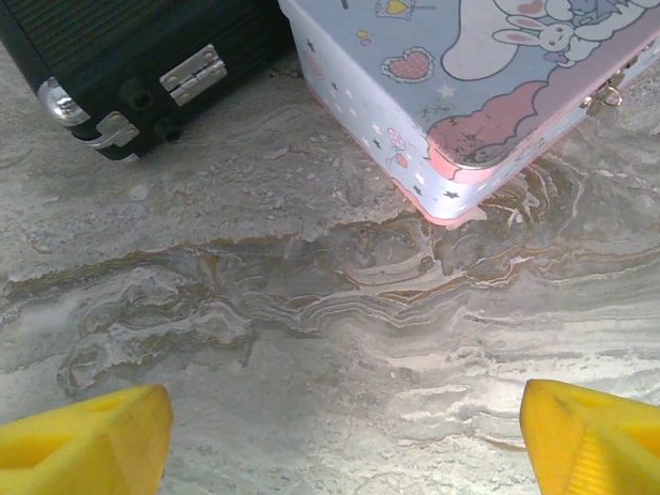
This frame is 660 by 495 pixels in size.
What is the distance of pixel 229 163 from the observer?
0.236 m

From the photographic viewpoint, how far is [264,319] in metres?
0.213

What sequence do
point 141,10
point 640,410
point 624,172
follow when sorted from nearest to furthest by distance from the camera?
point 640,410, point 141,10, point 624,172

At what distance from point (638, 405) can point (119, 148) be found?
23.4cm

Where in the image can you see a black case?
(128, 45)

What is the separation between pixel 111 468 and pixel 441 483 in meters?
0.160

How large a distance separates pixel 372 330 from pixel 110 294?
0.460 ft

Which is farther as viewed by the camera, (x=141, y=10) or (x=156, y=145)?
(x=156, y=145)

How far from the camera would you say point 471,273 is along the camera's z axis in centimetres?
21.0

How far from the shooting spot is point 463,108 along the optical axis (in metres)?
0.152

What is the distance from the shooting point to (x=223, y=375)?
0.207 metres

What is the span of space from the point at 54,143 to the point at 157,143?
0.071 meters

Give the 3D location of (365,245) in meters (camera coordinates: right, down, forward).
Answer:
(0.018, -0.001, 0.218)

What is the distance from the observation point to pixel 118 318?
21.9 cm

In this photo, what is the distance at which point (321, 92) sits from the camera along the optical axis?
223mm

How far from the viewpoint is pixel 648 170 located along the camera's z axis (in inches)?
8.50

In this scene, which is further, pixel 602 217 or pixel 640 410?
pixel 602 217

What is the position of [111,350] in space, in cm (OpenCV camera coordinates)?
(-11.3, 5.3, 21.5)

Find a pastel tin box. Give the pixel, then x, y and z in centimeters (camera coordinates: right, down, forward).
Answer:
(460, 88), at (4.8, -5.9, 15.4)
